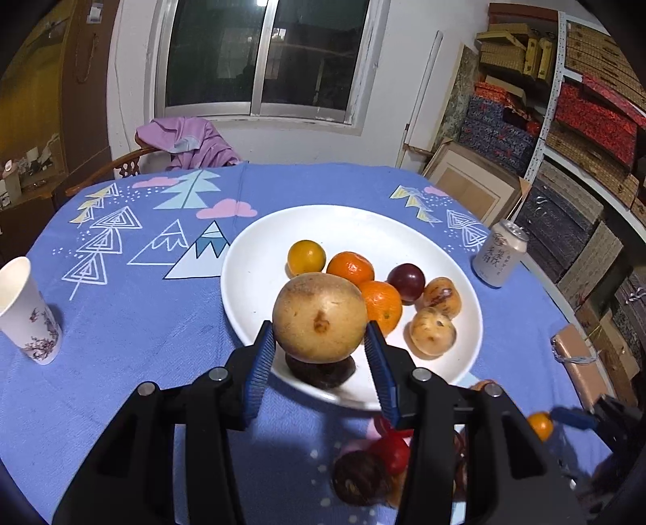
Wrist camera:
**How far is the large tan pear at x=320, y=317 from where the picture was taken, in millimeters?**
104 mm

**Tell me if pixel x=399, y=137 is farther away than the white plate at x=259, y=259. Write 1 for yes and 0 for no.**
1

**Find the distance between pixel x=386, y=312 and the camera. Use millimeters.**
180 mm

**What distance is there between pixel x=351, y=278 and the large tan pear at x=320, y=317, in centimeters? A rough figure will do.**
11 cm

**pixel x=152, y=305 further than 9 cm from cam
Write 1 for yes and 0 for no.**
1

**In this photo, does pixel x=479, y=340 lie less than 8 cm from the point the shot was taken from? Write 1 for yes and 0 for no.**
0

